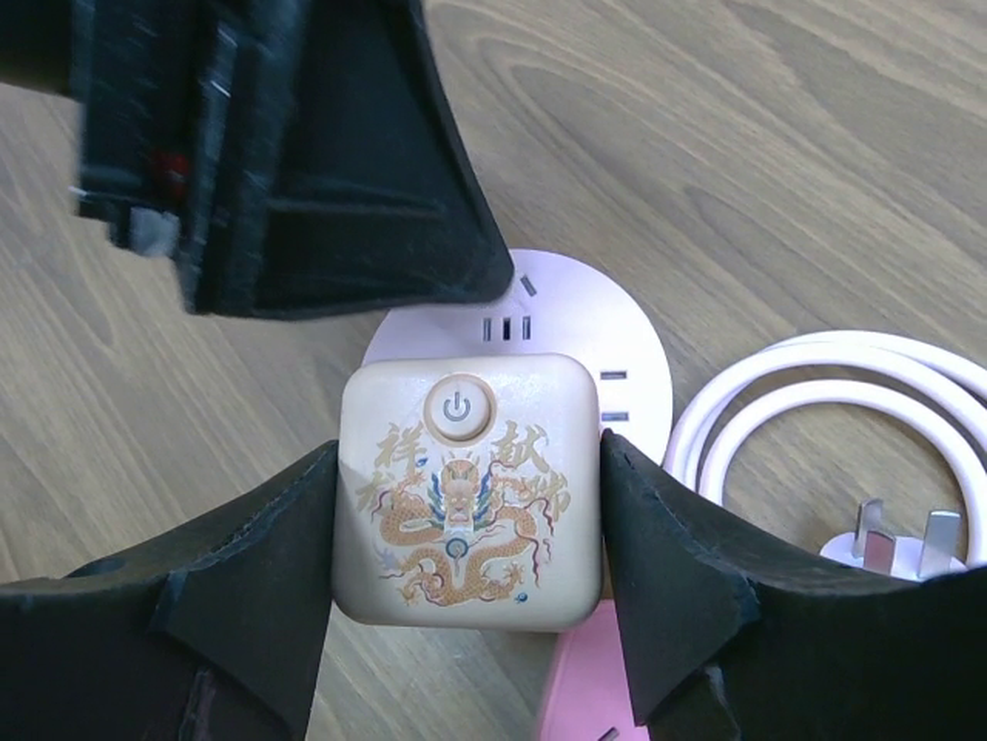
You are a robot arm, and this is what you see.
the beige cube plug at (468,497) observed depth ... 12.6 centimeters.
breadth of the beige cube plug at (468,497) ... 5.5 centimeters.
estimated depth of the pink power strip at (588,698) ... 15.9 centimeters.
